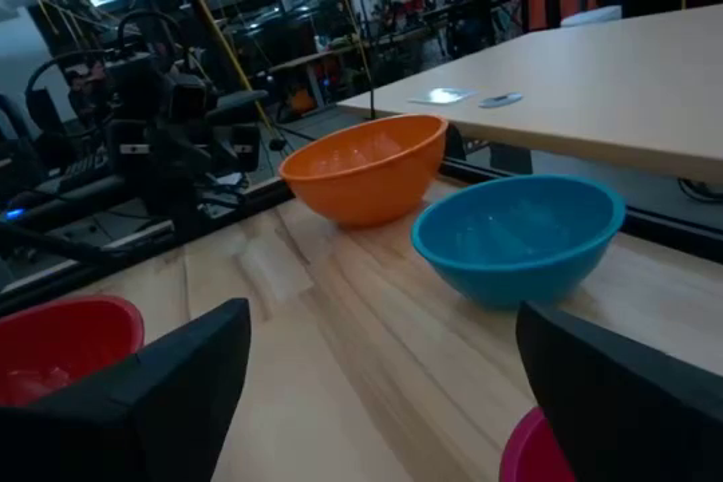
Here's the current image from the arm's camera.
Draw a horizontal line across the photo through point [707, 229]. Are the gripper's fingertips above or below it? Below.
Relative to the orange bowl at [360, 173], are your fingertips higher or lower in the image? Lower.
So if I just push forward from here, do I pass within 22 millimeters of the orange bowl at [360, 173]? No.
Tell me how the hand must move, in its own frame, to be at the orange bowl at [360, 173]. Right: 10 millimeters, down: 39 millimeters and forward: 372 millimeters.
